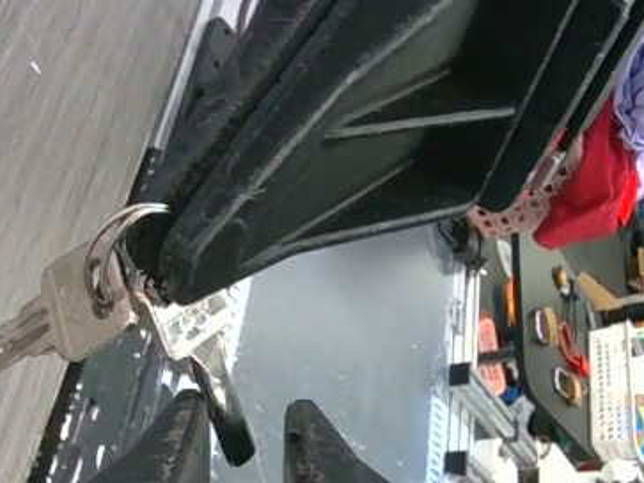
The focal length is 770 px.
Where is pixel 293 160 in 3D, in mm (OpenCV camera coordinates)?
(-5, -13, 125)

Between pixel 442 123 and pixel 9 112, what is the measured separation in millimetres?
360

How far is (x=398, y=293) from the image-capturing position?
2.774 feet

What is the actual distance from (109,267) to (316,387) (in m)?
0.551

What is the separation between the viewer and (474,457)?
0.859 meters

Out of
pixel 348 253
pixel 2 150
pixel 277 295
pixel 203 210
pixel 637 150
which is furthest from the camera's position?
pixel 637 150

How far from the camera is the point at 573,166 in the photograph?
92.4 centimetres

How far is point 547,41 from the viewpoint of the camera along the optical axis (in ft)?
0.494

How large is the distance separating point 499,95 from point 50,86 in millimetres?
382

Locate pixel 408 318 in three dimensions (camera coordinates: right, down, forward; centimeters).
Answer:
(9.4, 8.7, 85.5)

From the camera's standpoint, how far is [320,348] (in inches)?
26.65

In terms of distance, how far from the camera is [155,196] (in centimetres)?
12.3

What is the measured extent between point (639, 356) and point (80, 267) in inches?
66.60

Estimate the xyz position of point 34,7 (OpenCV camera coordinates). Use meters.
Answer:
(-0.180, -0.145, 0.480)

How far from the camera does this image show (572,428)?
1.389m

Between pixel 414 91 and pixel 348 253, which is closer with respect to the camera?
pixel 414 91

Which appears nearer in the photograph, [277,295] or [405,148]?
[405,148]

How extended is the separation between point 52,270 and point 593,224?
35.87 inches

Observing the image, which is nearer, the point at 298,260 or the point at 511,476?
the point at 298,260

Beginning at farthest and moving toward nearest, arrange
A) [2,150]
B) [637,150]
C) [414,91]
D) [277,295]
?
[637,150] > [277,295] > [2,150] > [414,91]

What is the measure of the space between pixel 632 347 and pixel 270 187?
5.400ft

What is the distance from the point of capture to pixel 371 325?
0.773 metres

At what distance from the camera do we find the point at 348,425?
69.1cm
